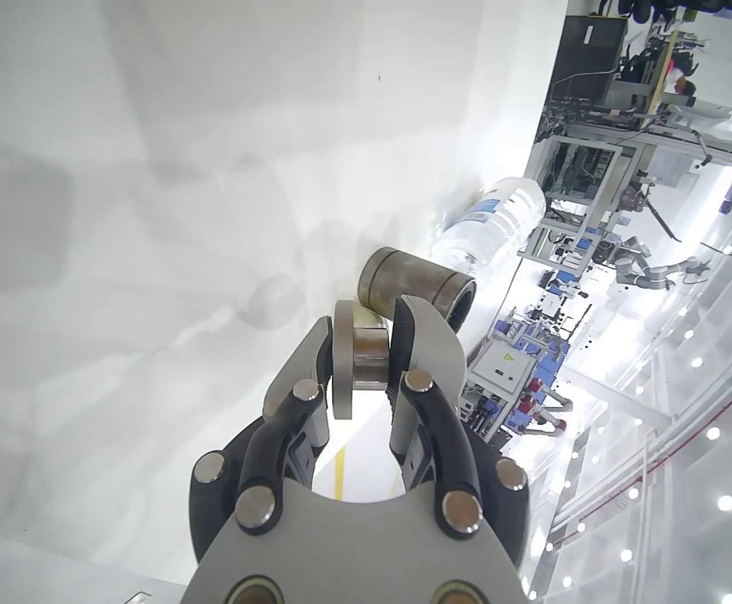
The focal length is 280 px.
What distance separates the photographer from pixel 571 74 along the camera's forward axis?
179.8cm

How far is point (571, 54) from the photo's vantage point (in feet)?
5.65

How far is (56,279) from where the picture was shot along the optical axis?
8.5cm

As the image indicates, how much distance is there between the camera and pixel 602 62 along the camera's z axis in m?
1.65

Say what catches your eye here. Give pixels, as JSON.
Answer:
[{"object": "flanged metal ring", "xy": [358, 357]}, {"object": "metal sleeve", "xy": [412, 285]}, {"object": "bottle", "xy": [497, 222]}]

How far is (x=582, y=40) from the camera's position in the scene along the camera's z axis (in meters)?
1.63

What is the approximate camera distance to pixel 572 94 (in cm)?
186.5
